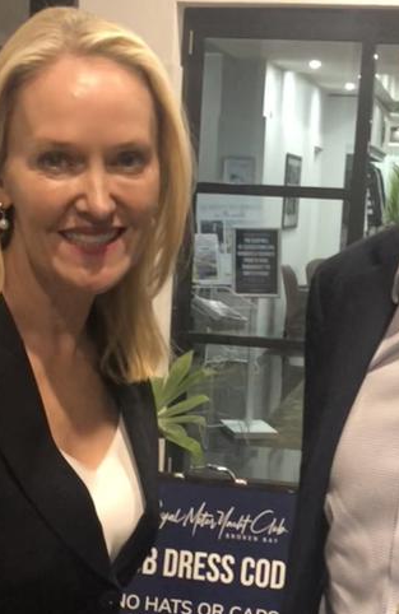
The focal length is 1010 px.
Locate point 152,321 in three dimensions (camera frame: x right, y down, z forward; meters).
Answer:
(-0.07, 0.02, 1.62)

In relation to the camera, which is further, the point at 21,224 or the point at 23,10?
the point at 23,10

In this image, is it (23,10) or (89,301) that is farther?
(23,10)

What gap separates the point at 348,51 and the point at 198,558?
6.21 ft

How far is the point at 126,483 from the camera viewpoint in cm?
143

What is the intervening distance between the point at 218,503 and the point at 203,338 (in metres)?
1.34

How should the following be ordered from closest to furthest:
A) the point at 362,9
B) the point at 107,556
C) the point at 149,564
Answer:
the point at 107,556 < the point at 149,564 < the point at 362,9

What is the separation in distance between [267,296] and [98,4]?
1124 mm

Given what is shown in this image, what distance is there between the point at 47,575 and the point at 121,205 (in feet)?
1.59

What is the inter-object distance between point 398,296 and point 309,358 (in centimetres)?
23

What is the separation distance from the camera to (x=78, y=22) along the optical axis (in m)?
1.38

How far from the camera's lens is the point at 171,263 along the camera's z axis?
163 cm

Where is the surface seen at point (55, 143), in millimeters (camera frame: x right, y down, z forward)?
(-182, -206, 1324)

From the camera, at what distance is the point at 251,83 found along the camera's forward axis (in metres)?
3.59

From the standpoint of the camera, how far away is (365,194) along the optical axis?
3.47m

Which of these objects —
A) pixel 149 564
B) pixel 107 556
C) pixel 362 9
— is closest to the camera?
pixel 107 556

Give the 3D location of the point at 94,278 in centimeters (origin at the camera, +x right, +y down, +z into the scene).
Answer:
(-14, -4, 136)

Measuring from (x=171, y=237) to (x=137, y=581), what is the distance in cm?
104

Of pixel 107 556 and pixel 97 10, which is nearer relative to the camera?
pixel 107 556

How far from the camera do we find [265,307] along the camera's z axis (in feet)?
12.0

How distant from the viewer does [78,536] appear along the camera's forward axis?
1.27m

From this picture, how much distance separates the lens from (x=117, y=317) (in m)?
1.57

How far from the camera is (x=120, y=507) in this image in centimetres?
139
